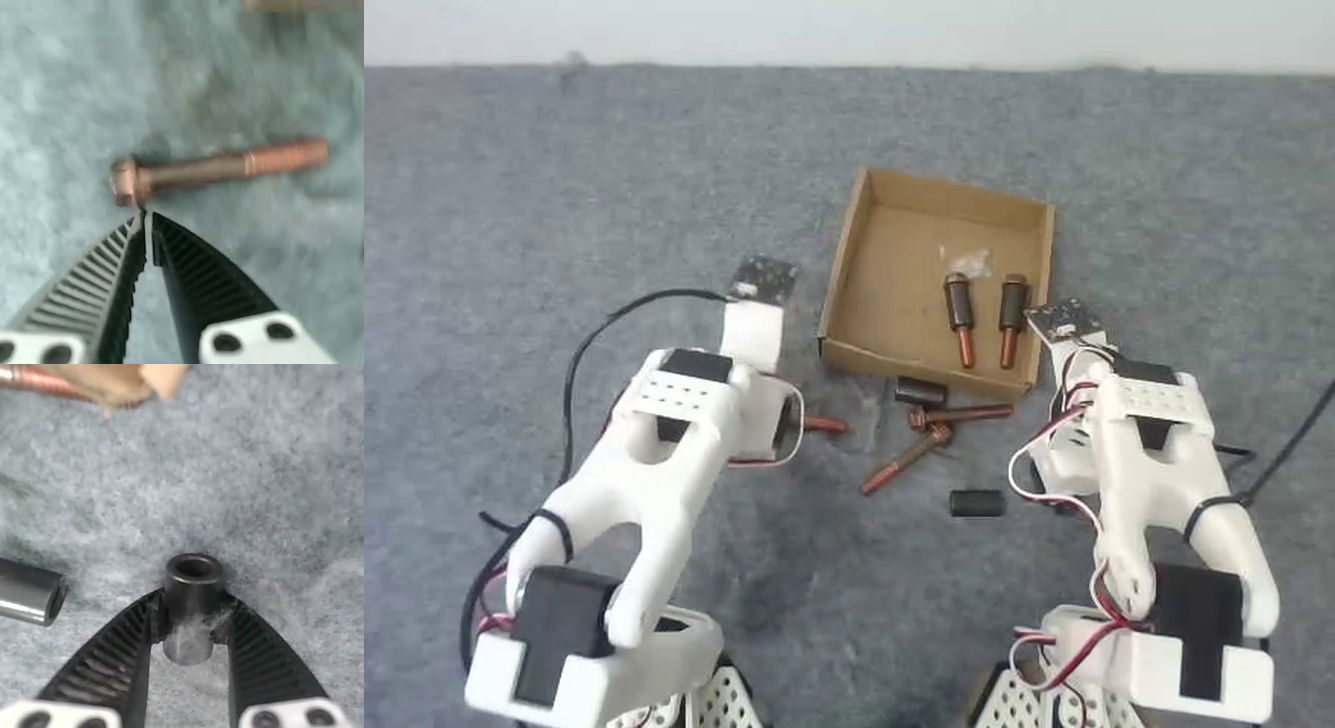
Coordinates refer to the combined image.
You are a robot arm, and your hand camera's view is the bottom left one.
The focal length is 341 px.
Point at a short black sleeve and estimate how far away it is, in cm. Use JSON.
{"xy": [190, 632], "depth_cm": 10.8}
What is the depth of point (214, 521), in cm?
10.8
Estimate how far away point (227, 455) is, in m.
0.099
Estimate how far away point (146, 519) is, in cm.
10.9
